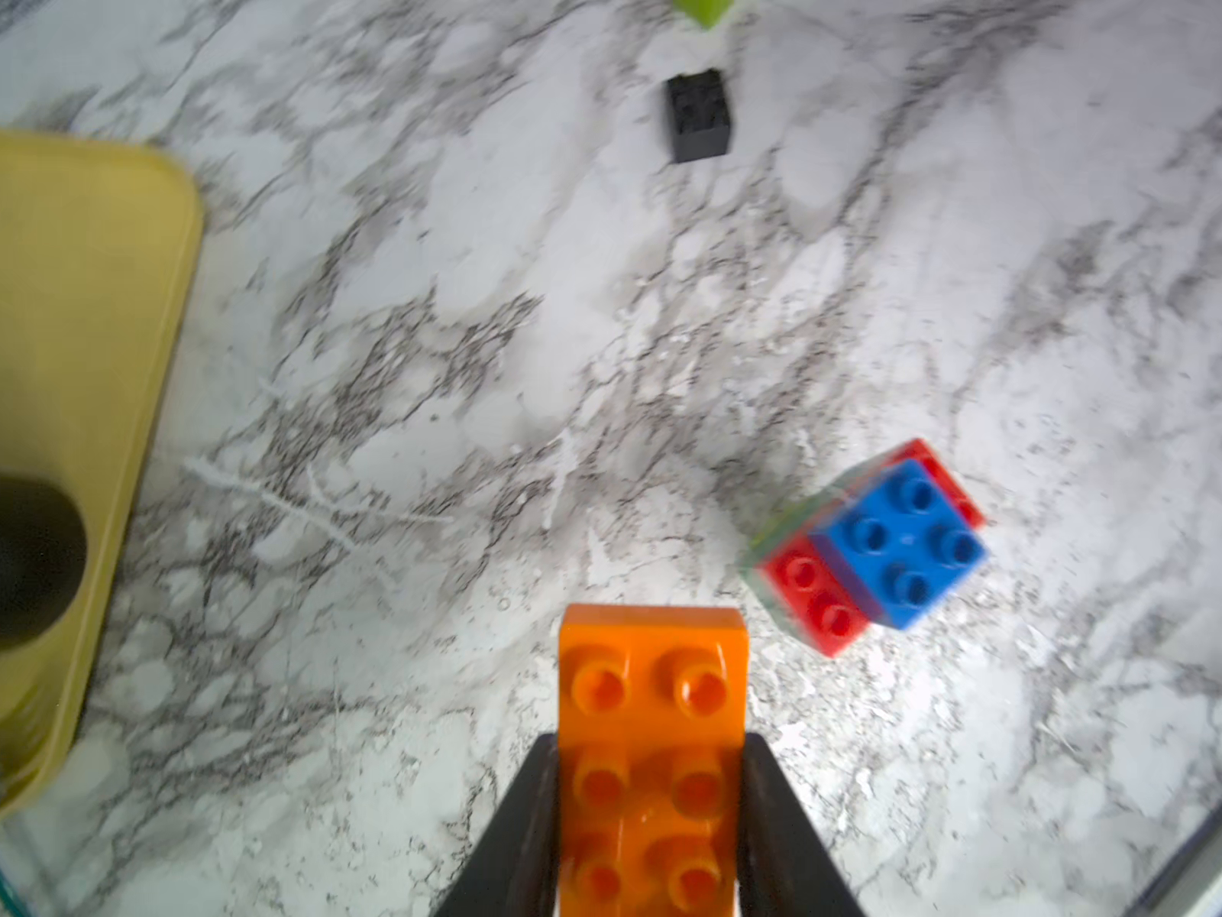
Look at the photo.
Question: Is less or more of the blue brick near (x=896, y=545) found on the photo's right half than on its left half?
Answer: more

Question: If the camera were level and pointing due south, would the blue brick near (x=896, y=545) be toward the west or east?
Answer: west

